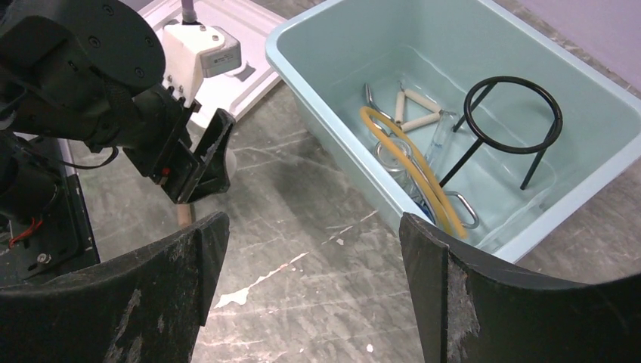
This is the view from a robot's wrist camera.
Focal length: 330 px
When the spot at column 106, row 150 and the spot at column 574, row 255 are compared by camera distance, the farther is the spot at column 106, row 150.
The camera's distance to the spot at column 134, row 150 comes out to 12.4in.
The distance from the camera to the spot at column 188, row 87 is 11.2in.
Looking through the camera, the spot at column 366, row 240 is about 14.7in away.
